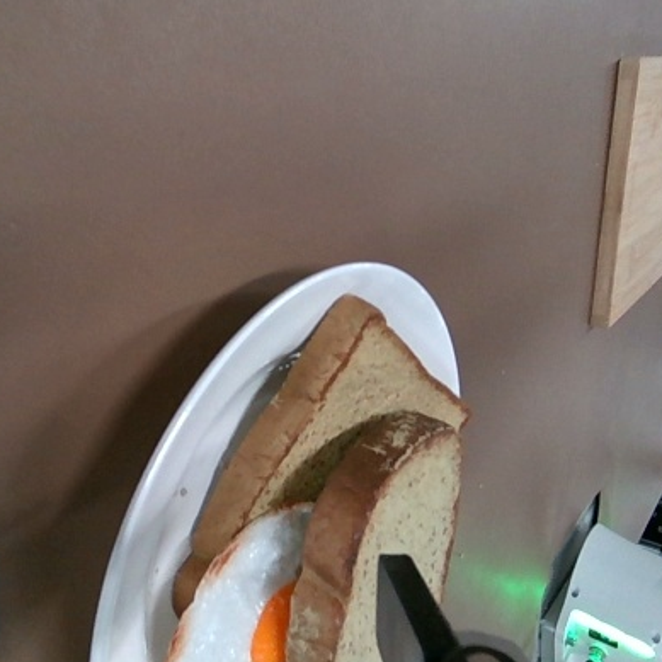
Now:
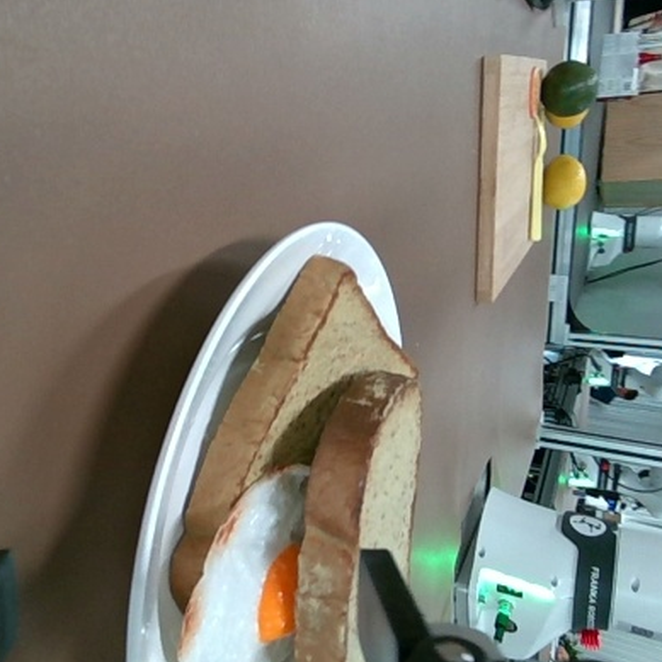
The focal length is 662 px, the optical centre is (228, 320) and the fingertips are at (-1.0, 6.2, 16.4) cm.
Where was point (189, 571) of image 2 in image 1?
[188, 592]
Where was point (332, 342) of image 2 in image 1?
[357, 384]
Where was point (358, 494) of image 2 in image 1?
[353, 546]
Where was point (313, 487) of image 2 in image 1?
[311, 531]
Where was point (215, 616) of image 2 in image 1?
[203, 642]
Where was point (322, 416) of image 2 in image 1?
[346, 454]
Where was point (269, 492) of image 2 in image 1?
[273, 528]
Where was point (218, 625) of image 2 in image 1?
[206, 650]
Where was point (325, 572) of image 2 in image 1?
[314, 617]
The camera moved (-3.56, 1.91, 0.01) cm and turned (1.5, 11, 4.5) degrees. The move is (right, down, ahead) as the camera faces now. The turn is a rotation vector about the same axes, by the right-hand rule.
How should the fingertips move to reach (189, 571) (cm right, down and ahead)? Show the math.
Same point in image 1: (188, 592)
Lens distortion: small
With the camera's turn undone = (188, 592) rotated by (-1.5, -11, -4.5) degrees = (80, 628)
Parallax in x = 80 - 189 = -109 px
Pixels from centre = 80 - 228 = -148 px
Depth = (focal length · move right - pixels from centre · move ahead) / parallax = (662 · (-3.56) - (-148) · 0.01) / (-109) = (-2356.72 - (-1.48)) / (-109) = -2355.24 / (-109) = 21.6 cm
Right of the camera = (x - centre x) · depth / focal length = (189 - 228) · 21.6 / 662 = -1.3 cm
Down from the camera = (y - centre y) · depth / focal length = (571 - 320) · 21.6 / 662 = 8.2 cm
From the fingertips = (right, down, depth) - fingertips = (-1.3, 8.2, 21.6) - (-1.0, 6.2, 16.4) = (-0.3, 2.0, 5.2) cm
Between the fingers? no
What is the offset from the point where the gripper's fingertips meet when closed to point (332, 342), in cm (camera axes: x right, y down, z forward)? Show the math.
Same point in image 1: (357, 384)
Lens distortion: small
With the camera's turn undone = (357, 384) rotated by (-1.5, -11, -4.5) degrees = (234, 395)
Parallax in x = 234 - 332 = -98 px
Pixels from centre = 234 - 228 = 6 px
Depth = (focal length · move right - pixels from centre · move ahead) / parallax = (662 · (-3.56) - 6 · 0.01) / (-98) = (-2356.72 - 0.06) / (-98) = -2356.78 / (-98) = 24.0 cm
Right of the camera = (x - centre x) · depth / focal length = (332 - 228) · 24.0 / 662 = 3.8 cm
Down from the camera = (y - centre y) · depth / focal length = (342 - 320) · 24.0 / 662 = 0.8 cm
From the fingertips = (right, down, depth) - fingertips = (3.8, 0.8, 24.0) - (-1.0, 6.2, 16.4) = (4.8, -5.4, 7.6) cm
Between the fingers? no
